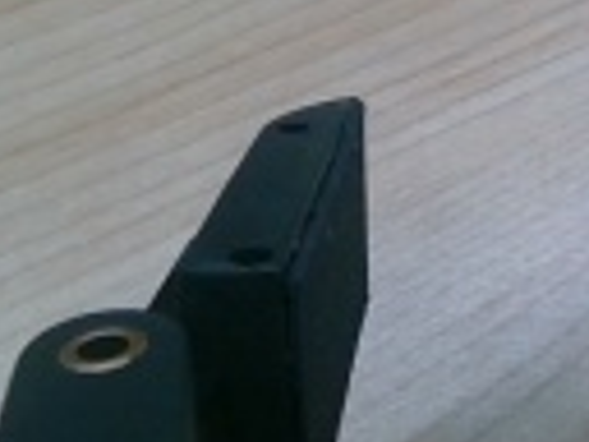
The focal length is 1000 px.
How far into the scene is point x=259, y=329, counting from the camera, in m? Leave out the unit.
0.074
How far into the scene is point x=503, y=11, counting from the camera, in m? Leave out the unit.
0.161
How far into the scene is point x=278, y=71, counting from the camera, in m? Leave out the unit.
0.161
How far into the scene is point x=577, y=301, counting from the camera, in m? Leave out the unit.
0.132
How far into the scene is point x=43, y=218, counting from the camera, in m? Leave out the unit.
0.152
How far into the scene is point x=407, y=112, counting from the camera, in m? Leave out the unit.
0.153
